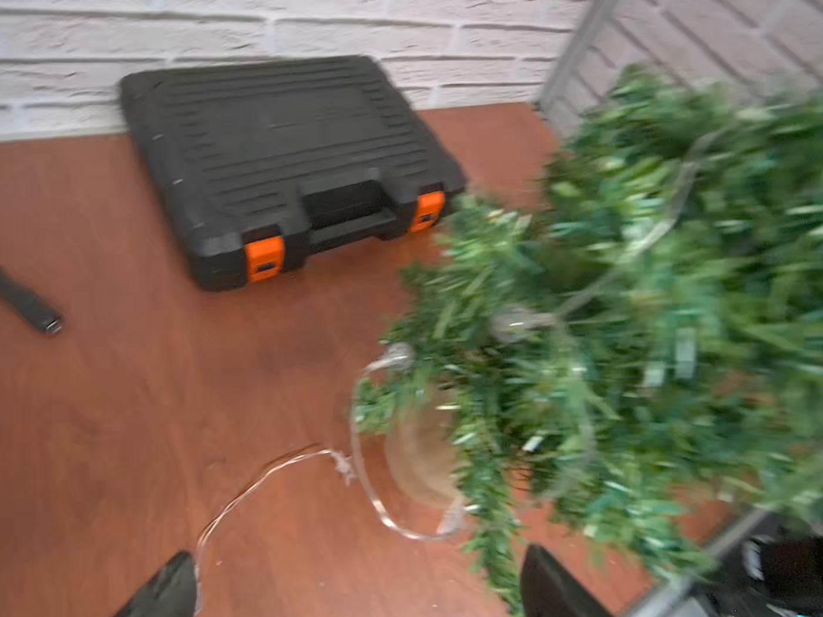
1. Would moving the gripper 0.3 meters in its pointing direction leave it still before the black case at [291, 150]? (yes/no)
yes
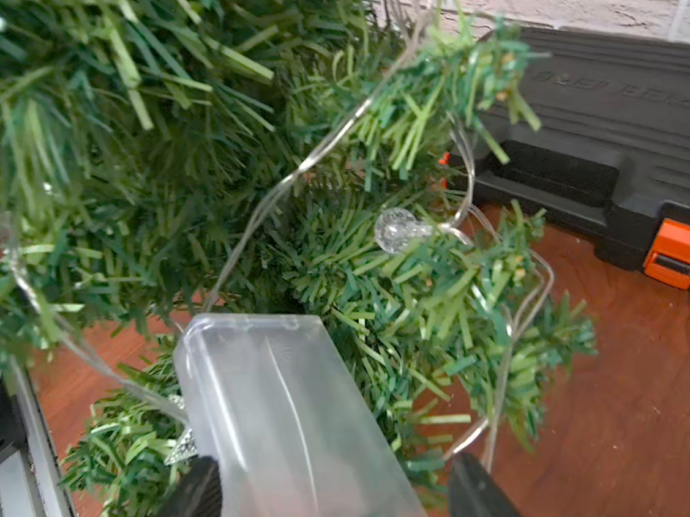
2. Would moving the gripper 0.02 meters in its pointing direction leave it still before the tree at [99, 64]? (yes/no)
yes
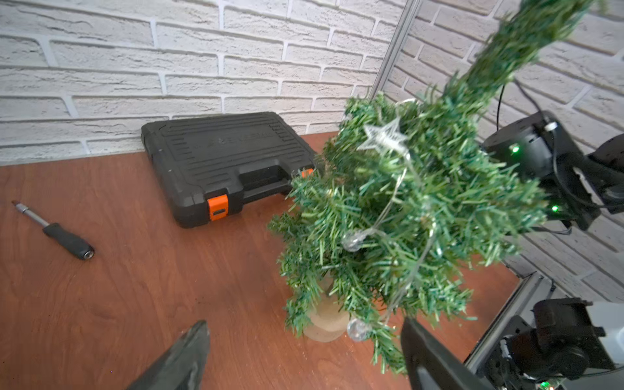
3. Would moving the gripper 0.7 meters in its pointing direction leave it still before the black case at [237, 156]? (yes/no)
no
